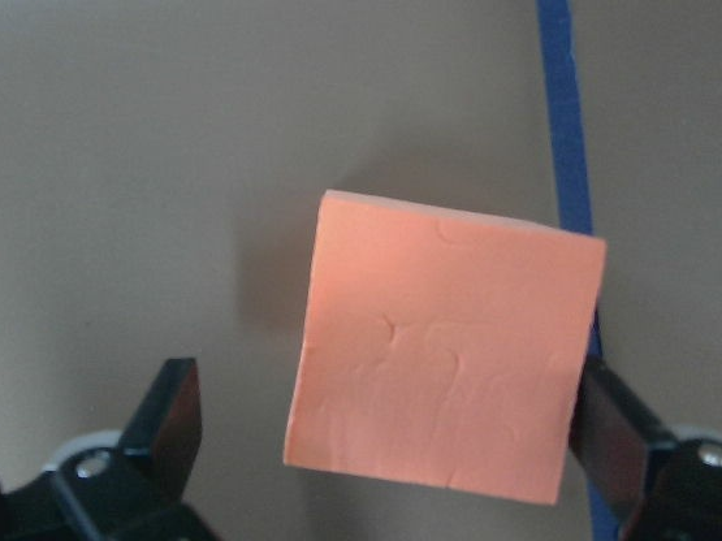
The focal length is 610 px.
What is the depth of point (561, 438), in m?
0.13
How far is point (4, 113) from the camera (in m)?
0.19
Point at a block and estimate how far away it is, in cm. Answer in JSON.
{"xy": [444, 360], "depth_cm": 13.1}
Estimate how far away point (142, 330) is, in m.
0.19
